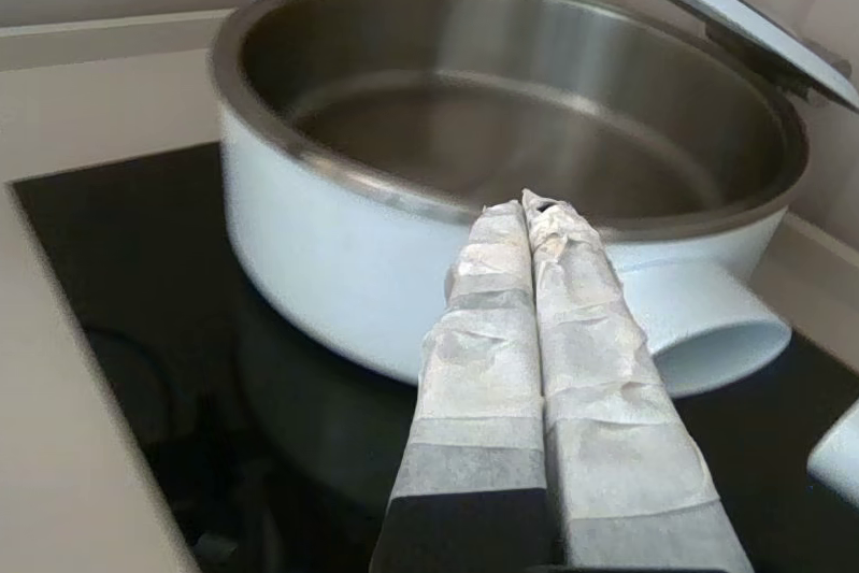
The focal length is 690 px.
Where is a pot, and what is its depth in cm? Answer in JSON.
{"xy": [432, 90], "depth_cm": 52.1}
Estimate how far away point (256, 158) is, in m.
0.307
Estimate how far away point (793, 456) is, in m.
0.333
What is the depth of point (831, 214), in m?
0.476
